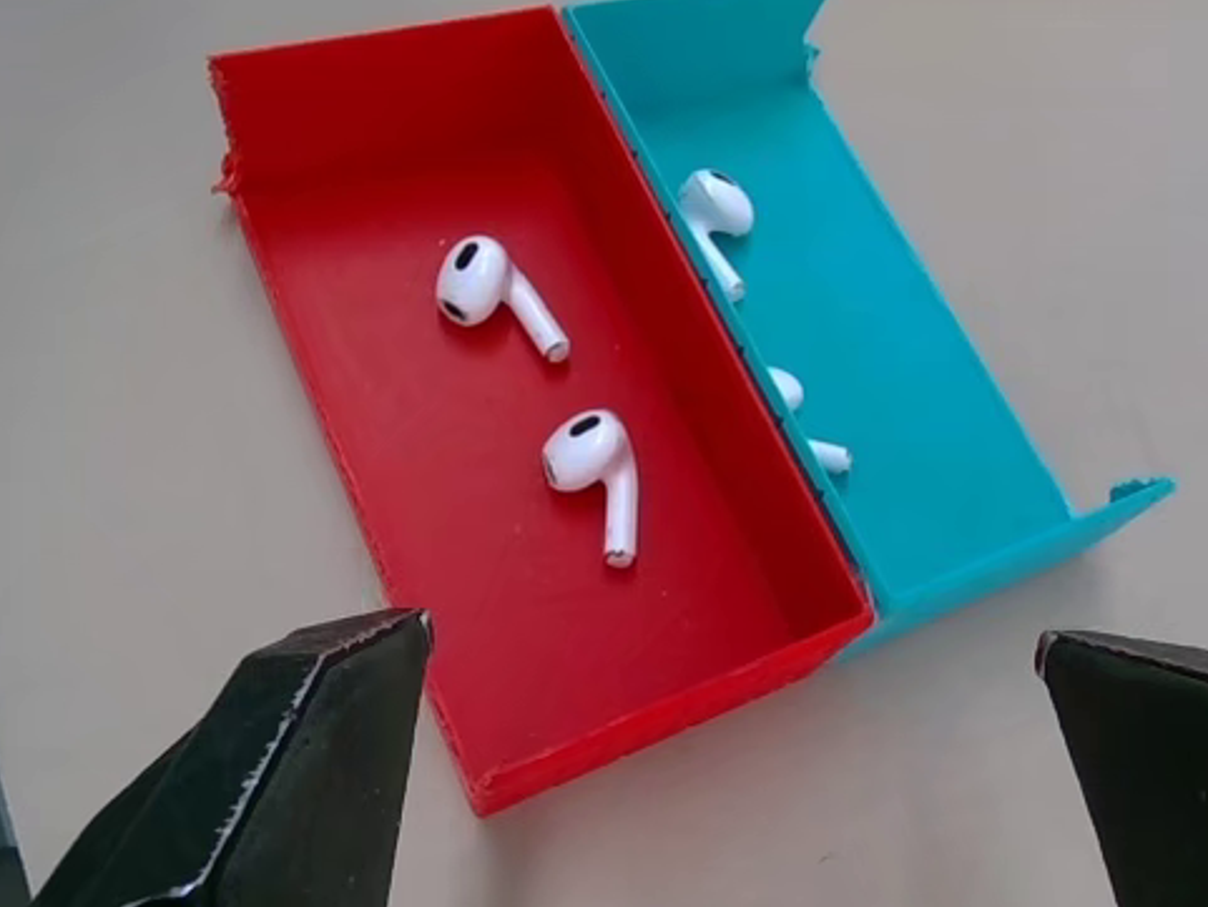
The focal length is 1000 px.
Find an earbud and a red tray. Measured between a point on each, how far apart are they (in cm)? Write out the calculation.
Earbud: pixel (478, 280), depth: about 20.5 cm
Red tray: pixel (385, 146), depth: about 21.9 cm
Gap in the image plane: about 4.1 cm
Depth gap = 21.9 - 20.5 = 1.4 cm
Distance = sqrt(gap in the image plane^2 + depth gap^2) = sqrt(4.1^2 + 1.4^2) = 4.3 cm
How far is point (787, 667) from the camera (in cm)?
17.8
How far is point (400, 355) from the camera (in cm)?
20.8
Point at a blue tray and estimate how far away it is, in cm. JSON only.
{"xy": [948, 511], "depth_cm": 21.9}
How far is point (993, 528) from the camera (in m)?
0.219
